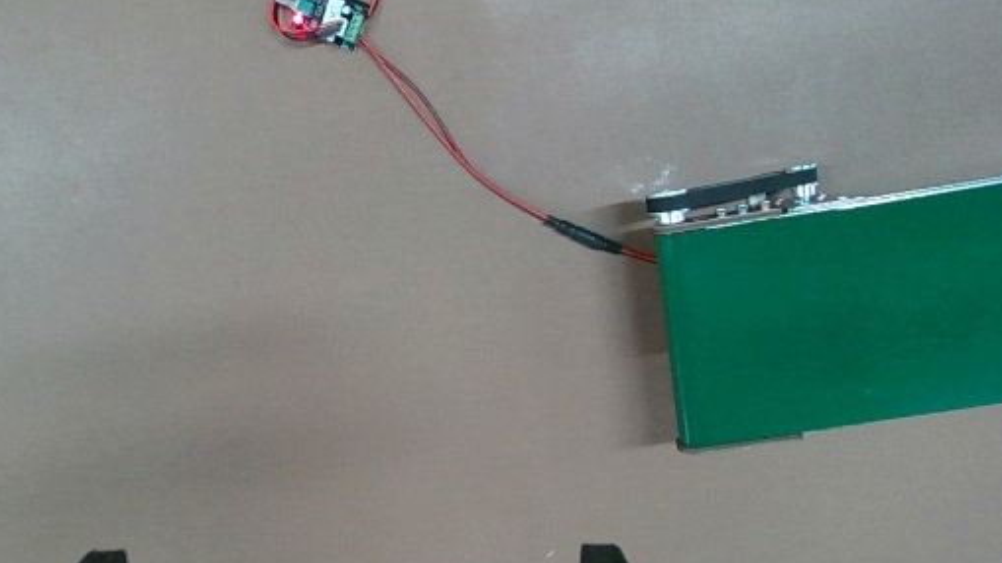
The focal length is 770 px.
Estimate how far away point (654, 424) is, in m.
0.590
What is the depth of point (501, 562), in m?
0.614
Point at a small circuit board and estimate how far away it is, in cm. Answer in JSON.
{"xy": [325, 6], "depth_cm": 54.3}
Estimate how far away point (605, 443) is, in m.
0.594
